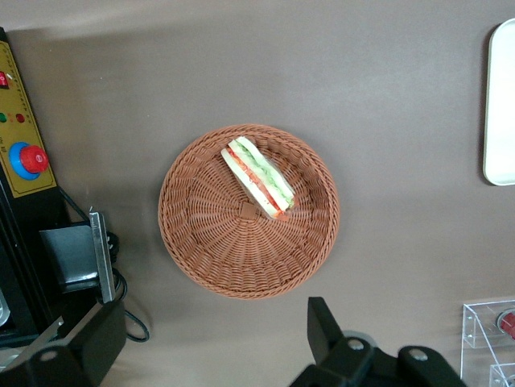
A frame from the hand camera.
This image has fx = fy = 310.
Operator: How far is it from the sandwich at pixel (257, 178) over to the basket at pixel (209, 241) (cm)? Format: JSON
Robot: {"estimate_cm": 17.7}
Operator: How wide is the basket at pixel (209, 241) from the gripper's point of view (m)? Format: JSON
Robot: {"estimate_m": 0.291}
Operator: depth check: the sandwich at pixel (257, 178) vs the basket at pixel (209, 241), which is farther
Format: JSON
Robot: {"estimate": "basket"}
